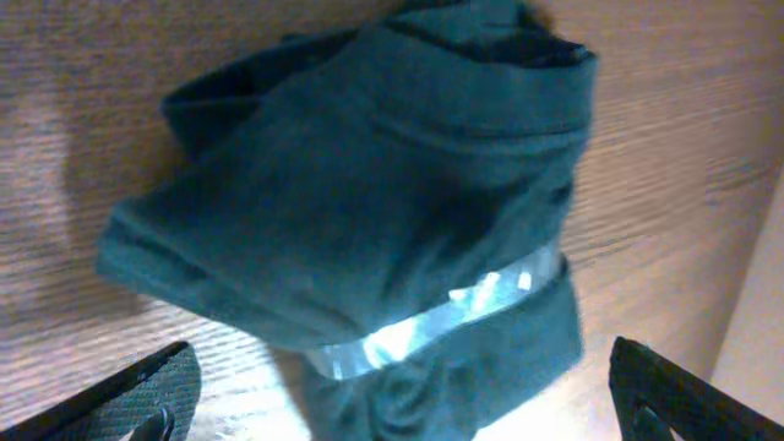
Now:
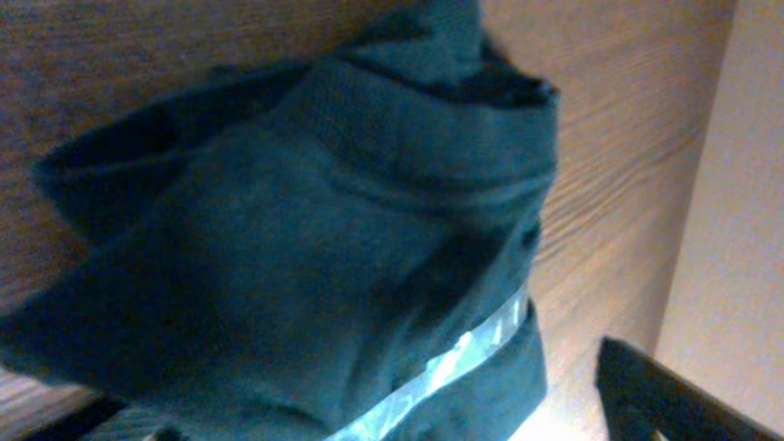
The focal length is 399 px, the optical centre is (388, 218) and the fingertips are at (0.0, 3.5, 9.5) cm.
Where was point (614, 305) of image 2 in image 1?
[670, 320]
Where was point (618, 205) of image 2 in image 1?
[684, 219]
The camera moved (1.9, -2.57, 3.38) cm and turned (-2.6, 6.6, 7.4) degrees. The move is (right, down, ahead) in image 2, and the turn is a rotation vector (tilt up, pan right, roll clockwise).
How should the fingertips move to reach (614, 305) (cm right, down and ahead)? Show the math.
In image 1: (670, 320)
Lens distortion: small
Corrected for the turn = (670, 320) rotated by (2.6, -6.6, -7.4) degrees = (613, 263)
Parallax in y = 263 - 305 = -42 px
Pixels from centre = 263 - 218 = 45 px
Depth = (focal length * move down - pixels from centre * move ahead) / parallax = (399 * (-2.57) - 45 * 3.38) / (-42) = (-1025.43 - 152.1) / (-42) = -1177.53 / (-42) = 28.0 cm
Right of the camera: about 16.0 cm
Down from the camera: about 6.2 cm
Offset = (right, down, depth) - fingertips = (16.0, 6.2, 28.0) - (0.0, 3.5, 9.5) = (16.0, 2.7, 18.5) cm
Would the fingertips close on that exact spot? no
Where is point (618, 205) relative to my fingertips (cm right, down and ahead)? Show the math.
In image 1: (684, 219)
Lens distortion: small
Corrected for the turn = (684, 219) rotated by (2.6, -6.6, -7.4) degrees = (616, 169)
Parallax in y = 169 - 205 = -36 px
Pixels from centre = 169 - 218 = -49 px
Depth = (focal length * move down - pixels from centre * move ahead) / parallax = (399 * (-2.57) - (-49) * 3.38) / (-36) = (-1025.43 - (-165.62)) / (-36) = -859.81 / (-36) = 23.9 cm
Right of the camera = (x - centre x) * depth / focal length = (618 - 388) * 23.9 / 399 = 13.8 cm
Down from the camera = (y - centre y) * depth / focal length = (205 - 218) * 23.9 / 399 = -0.8 cm
Offset = (right, down, depth) - fingertips = (13.8, -0.8, 23.9) - (0.0, 3.5, 9.5) = (13.8, -4.3, 14.4) cm
Would the fingertips close on that exact spot? no
